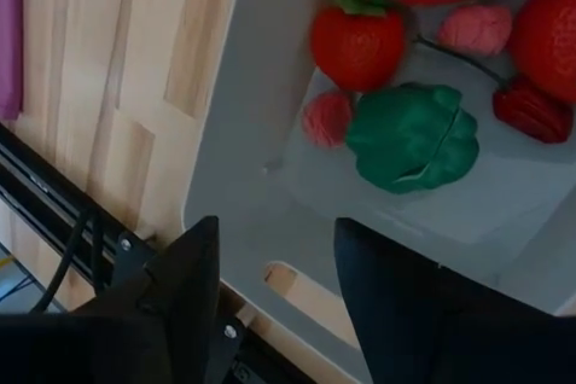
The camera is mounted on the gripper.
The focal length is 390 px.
Which is farther away in this picture, the green stem at x=420, y=40 or the strawberry at x=568, y=39? Answer in a sentence. Checking the green stem at x=420, y=40 against the strawberry at x=568, y=39, the farther from the camera turns out to be the green stem.
What distance is there between the strawberry at x=568, y=39 and the green toy vegetable at x=412, y=141? Answer in a sentence. A straight line from the strawberry at x=568, y=39 to the green toy vegetable at x=412, y=141 would be 0.056 m long.
Tell me how wide the green toy vegetable is. Answer in a sentence. A gripper closing on the green toy vegetable needs an opening of about 0.048 m.
